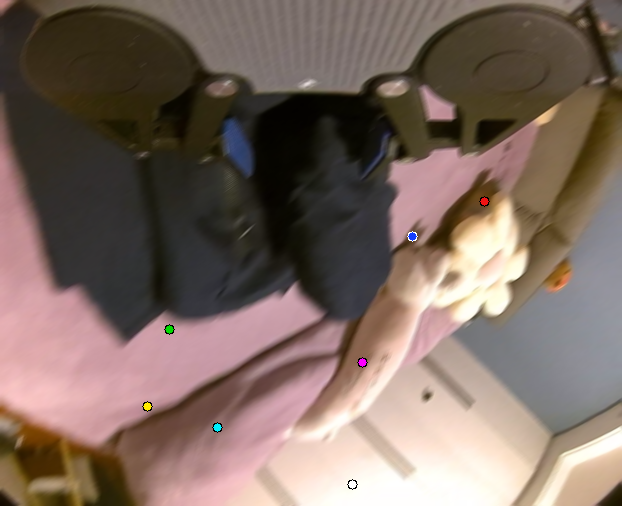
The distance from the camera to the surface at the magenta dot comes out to 0.650m.
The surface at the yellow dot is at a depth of 0.420m.
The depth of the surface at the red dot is 0.867m.
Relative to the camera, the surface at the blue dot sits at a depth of 0.773m.
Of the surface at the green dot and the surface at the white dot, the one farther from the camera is the surface at the white dot.
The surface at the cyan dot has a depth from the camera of 0.457m.
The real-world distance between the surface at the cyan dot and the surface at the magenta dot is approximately 0.365m.
